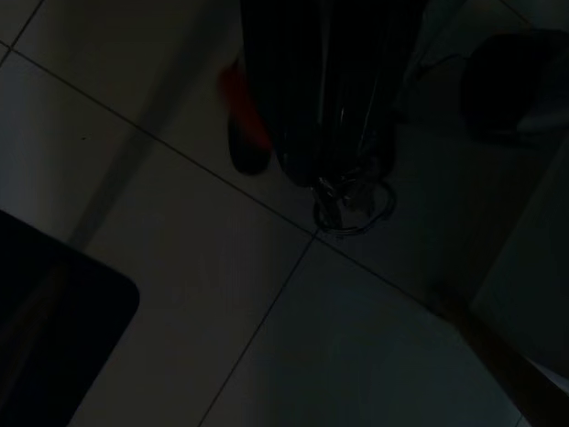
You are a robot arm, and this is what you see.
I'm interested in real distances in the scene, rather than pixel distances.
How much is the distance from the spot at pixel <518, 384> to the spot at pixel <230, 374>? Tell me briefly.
The distance is about 0.471 m.

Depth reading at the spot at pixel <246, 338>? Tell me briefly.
0.675 m, roughly.

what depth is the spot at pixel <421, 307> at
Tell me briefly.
Roughly 0.707 m.

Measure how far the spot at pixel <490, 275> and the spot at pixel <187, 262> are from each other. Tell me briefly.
Estimated: 0.534 m.

